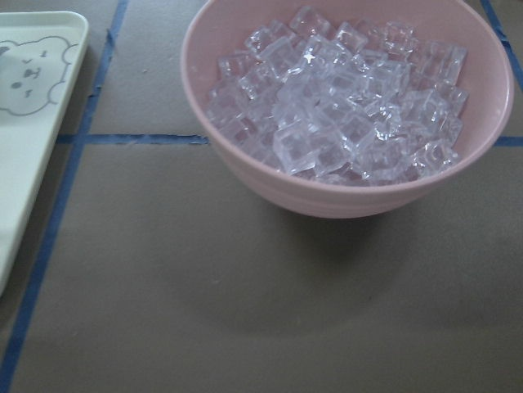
In camera coordinates, the pink bowl has a depth of 27.4 cm.
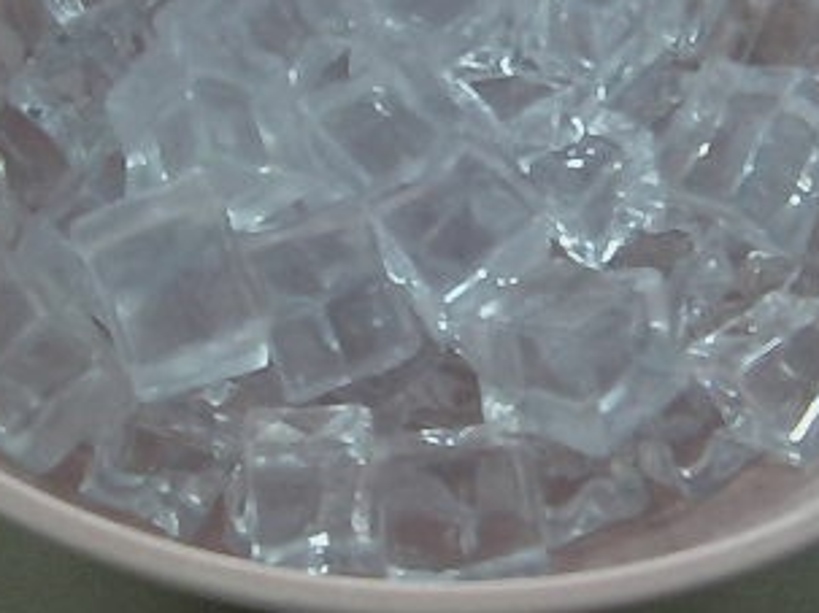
In camera coordinates, the ice near x=174, y=301 has a depth of 18.4 cm.
